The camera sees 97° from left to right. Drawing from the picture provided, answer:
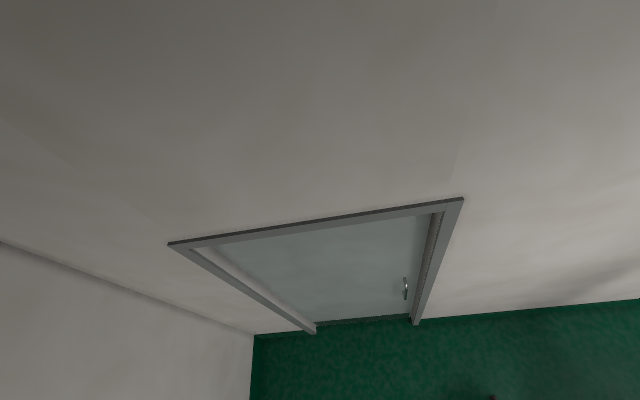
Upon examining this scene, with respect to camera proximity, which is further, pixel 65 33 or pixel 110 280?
pixel 110 280

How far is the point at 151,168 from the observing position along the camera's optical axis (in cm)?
68.4

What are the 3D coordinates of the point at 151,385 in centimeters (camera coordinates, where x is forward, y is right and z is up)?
(143.5, -85.6, -94.3)

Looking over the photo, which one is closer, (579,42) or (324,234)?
(579,42)

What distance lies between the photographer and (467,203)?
88.9 centimetres

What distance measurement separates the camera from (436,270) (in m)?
1.353

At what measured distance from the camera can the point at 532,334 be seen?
7.660 ft

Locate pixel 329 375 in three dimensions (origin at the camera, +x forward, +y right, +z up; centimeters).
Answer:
(249.4, 8.4, -154.9)

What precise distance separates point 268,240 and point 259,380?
206.6cm

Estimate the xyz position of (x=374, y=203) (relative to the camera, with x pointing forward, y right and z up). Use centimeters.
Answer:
(86.3, 16.6, -1.1)

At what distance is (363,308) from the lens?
7.285 ft

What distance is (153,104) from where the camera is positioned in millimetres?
537

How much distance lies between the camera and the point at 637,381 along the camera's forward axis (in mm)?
2051

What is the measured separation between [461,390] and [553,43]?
8.551ft

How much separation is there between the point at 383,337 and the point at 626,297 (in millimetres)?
1842

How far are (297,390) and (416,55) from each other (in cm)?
280.0

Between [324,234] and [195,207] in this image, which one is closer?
[195,207]

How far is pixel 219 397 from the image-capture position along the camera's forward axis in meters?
1.968

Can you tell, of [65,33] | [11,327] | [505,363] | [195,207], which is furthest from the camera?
[505,363]

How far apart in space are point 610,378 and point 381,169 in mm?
2789

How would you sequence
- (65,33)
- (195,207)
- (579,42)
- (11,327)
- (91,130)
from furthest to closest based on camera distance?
(11,327) → (195,207) → (91,130) → (579,42) → (65,33)

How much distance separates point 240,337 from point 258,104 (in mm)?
2340

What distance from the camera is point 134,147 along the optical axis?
0.625m
